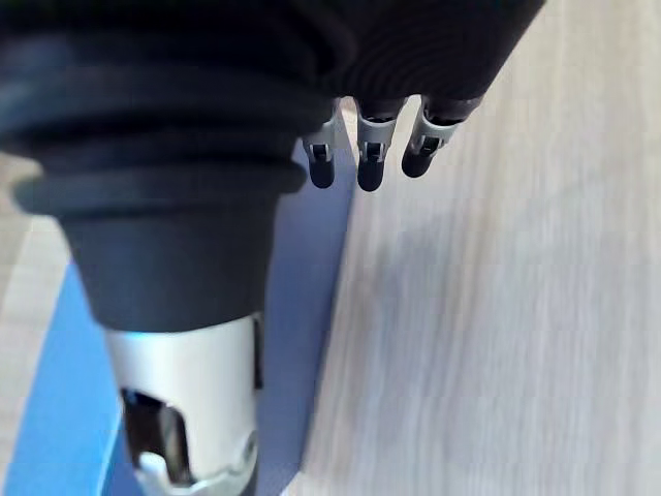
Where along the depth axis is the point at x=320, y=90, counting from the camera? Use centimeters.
6.4 cm
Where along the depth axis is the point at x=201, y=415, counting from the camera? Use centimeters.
5.9 cm
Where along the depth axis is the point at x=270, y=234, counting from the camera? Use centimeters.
6.5 cm
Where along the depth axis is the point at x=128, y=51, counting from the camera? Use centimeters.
4.2 cm
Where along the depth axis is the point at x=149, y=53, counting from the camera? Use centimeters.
4.3 cm
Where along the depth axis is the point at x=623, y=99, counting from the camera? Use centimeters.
23.2 cm
